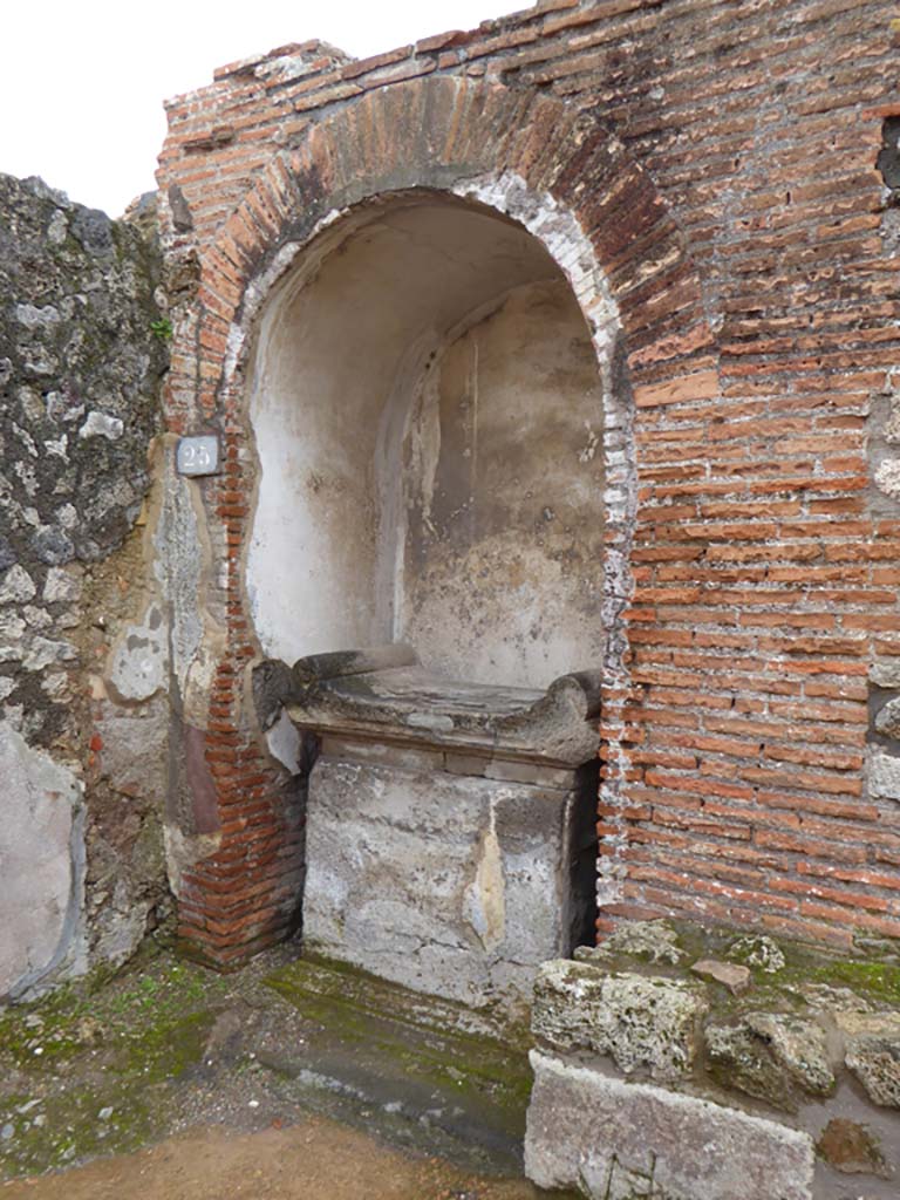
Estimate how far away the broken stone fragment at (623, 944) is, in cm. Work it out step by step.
Edge pixels: (576, 949), (687, 954)
Actual size ~ 33.8 cm
Size in the image = sqrt((687 - 576)**2 + (954 - 949)**2) = 111 px
Focal length ~ 870 px
Distance = focal length * actual size / size in the image = 870 * 33.8 / 111 = 264.9 cm
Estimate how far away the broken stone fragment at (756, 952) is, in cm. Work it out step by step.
Edge pixels: (728, 947), (786, 961)
Actual size ~ 17.5 cm
Size in the image = sqrt((786 - 728)**2 + (961 - 947)**2) = 60 px
Distance = focal length * actual size / size in the image = 870 * 17.5 / 60 = 253.8 cm
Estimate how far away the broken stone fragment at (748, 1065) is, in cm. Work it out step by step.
Edge pixels: (703, 1047), (792, 1084)
Actual size ~ 23.1 cm
Size in the image = sqrt((792 - 703)**2 + (1084 - 1047)**2) = 96 px
Distance = focal length * actual size / size in the image = 870 * 23.1 / 96 = 209.3 cm
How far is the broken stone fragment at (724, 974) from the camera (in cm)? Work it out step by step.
Edge pixels: (696, 961), (748, 986)
Actual size ~ 16.0 cm
Size in the image = sqrt((748 - 696)**2 + (986 - 961)**2) = 58 px
Distance = focal length * actual size / size in the image = 870 * 16.0 / 58 = 240.0 cm
